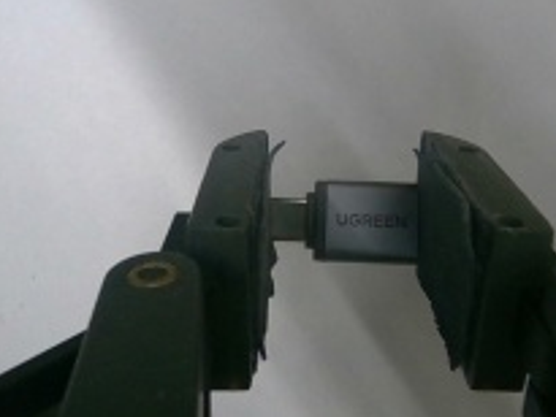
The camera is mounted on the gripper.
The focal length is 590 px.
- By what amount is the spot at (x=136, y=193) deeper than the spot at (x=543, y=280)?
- 8.4 cm
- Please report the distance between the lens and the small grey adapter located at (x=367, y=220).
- 9.0 cm
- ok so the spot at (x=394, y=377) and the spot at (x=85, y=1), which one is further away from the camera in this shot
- The spot at (x=85, y=1)
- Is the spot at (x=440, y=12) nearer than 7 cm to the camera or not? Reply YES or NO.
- NO
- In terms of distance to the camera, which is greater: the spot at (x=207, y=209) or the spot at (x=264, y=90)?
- The spot at (x=264, y=90)
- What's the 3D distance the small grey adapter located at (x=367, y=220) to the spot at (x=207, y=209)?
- 2.6 cm
